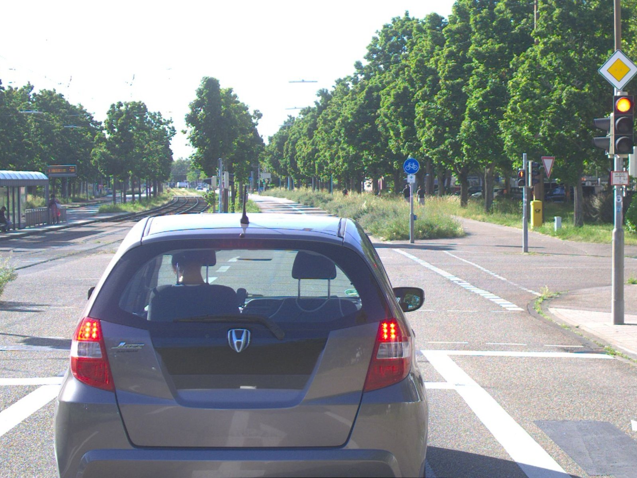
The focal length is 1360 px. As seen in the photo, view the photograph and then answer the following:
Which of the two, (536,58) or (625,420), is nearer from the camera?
(625,420)

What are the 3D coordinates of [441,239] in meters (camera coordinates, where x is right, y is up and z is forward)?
(4.74, -0.03, 52.41)

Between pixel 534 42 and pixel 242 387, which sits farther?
pixel 534 42

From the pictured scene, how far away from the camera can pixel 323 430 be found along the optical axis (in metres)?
5.70

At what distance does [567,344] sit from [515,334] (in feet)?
4.14

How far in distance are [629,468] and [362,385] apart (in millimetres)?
3314

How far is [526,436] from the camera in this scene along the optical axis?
963cm

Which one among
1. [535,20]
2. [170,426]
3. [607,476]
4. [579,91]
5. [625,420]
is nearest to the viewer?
[170,426]

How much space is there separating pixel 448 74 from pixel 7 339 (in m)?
63.1

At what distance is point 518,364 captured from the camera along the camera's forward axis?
46.8ft

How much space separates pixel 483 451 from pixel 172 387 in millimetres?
3611

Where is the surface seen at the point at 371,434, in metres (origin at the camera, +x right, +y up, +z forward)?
(0.22, -0.81, 5.71)

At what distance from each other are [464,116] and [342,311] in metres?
73.5

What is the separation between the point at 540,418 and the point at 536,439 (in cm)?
96

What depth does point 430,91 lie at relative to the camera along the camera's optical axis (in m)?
78.1

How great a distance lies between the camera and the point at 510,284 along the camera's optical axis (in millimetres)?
28783

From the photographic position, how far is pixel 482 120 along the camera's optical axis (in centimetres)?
6632

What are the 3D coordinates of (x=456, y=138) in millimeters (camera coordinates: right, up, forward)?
(7747, 5642, 76772)

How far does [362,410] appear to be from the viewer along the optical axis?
5710mm

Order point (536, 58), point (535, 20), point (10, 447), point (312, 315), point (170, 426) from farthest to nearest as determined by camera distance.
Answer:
point (535, 20) > point (536, 58) > point (10, 447) > point (312, 315) > point (170, 426)

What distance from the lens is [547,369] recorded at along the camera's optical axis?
14.0 metres

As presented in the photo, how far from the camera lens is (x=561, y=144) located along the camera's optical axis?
54405 millimetres

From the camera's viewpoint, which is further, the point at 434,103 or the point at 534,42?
the point at 434,103
